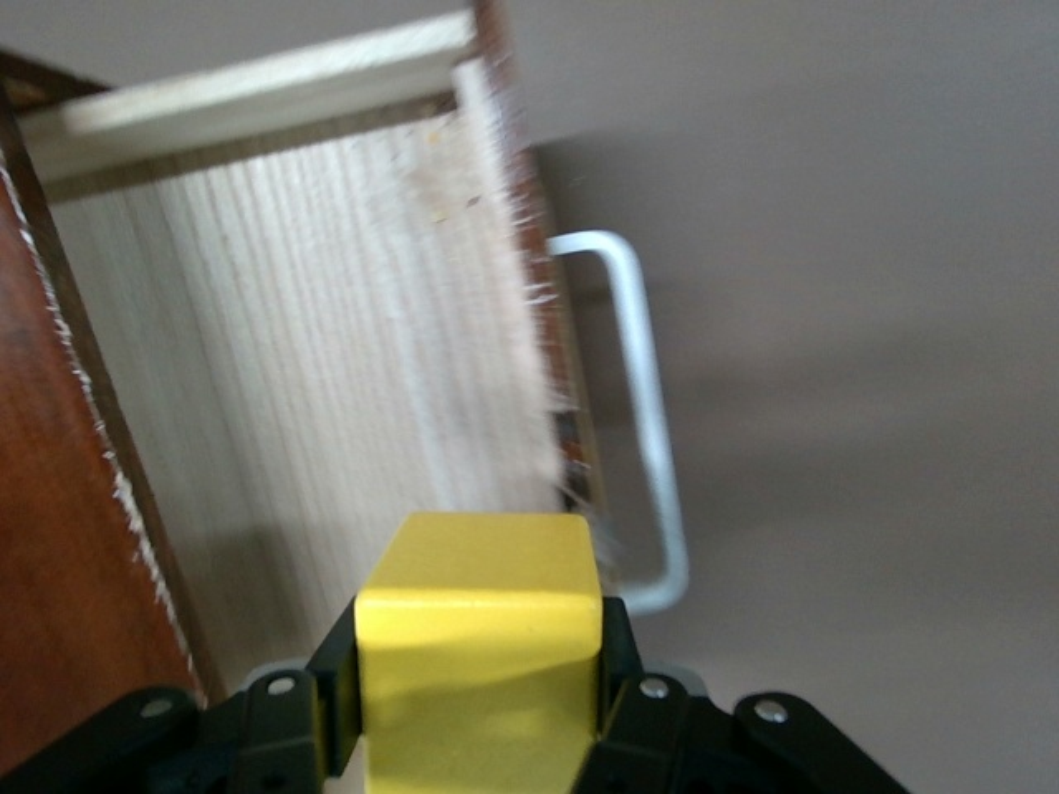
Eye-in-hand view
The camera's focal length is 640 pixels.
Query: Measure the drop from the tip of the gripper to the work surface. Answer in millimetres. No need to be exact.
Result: ~267 millimetres
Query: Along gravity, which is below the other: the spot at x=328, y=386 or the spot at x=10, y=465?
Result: the spot at x=328, y=386
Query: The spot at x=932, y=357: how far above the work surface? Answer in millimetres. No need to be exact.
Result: ~0 millimetres
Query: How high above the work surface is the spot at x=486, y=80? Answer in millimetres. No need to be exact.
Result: ~180 millimetres
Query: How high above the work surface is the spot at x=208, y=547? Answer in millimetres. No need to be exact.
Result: ~128 millimetres
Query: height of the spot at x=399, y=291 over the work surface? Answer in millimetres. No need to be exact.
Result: ~119 millimetres
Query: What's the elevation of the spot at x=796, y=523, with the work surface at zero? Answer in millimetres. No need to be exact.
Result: ~0 millimetres
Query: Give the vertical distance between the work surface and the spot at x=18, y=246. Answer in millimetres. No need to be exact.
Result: ~211 millimetres
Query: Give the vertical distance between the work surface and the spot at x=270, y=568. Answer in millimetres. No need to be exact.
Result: ~127 millimetres
